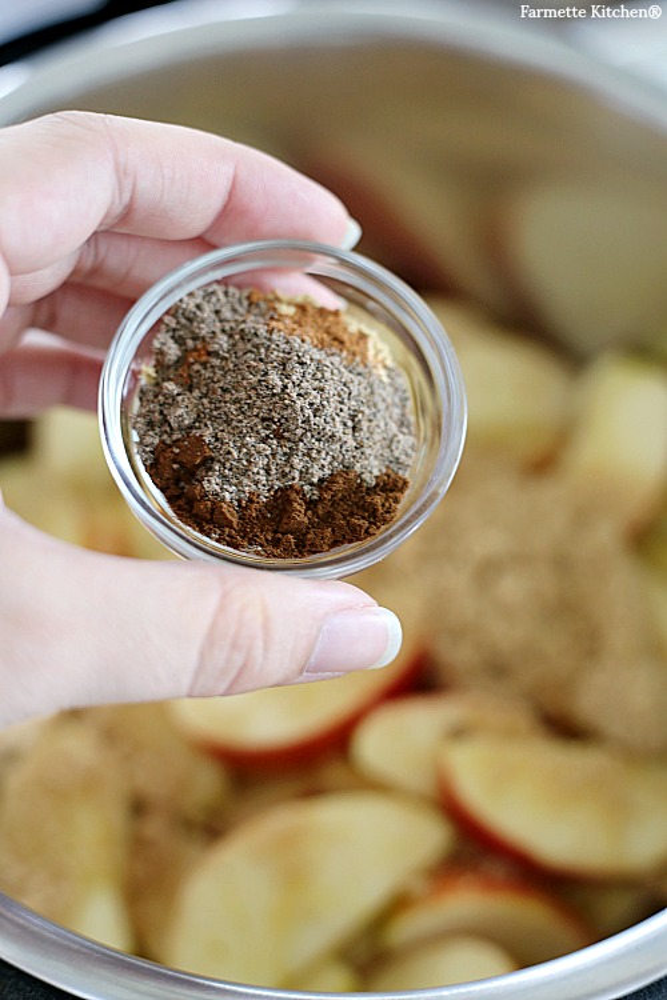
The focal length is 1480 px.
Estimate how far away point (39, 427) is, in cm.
35.7
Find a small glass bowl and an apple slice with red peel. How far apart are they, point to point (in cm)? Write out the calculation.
Small glass bowl: pixel (348, 288), depth ≈ 26.8 cm
Apple slice with red peel: pixel (302, 884), depth ≈ 30.0 cm
Offset in the image plane ≈ 11.7 cm
Depth offset = 30.0 - 26.8 = 3.2 cm
Distance = √(offset in the image plane² + depth offset²) = √(11.7² + 3.2²) = 12.1 cm
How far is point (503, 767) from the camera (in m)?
0.318
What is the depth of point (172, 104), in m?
0.331
